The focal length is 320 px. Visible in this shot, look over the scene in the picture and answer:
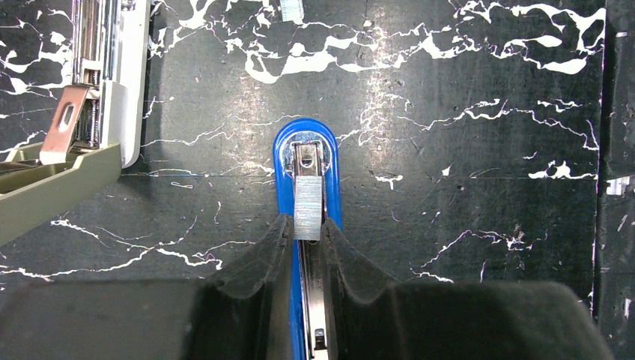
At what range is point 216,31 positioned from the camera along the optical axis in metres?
0.182

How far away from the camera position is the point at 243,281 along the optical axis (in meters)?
0.075

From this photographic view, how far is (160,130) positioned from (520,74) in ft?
0.703

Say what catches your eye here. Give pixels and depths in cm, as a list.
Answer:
- blue stapler [305,161]: 17.2 cm

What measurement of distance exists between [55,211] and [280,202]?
0.330 ft

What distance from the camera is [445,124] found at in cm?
19.1

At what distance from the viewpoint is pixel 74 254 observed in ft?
0.605

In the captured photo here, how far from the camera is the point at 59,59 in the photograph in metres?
0.178

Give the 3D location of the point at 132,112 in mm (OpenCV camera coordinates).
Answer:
(-96, -38, 173)

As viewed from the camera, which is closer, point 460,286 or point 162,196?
point 460,286

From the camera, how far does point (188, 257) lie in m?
0.188

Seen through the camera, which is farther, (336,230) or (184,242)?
(184,242)

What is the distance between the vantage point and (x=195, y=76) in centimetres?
18.3

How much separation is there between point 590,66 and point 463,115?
0.277ft

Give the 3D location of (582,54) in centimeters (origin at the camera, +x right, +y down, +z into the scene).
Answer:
(16.4, -7.8, 19.4)

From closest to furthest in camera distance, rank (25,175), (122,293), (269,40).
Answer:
(122,293), (25,175), (269,40)

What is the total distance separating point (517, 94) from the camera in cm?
19.3

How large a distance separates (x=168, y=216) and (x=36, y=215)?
7.5 cm
